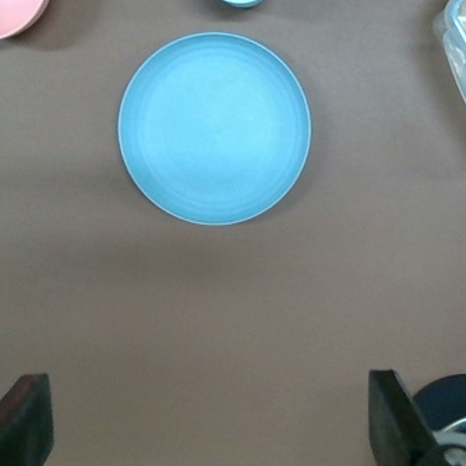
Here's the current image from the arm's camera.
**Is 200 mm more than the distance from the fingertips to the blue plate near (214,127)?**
no

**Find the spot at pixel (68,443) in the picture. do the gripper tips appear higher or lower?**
higher

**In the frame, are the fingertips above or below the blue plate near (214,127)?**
below

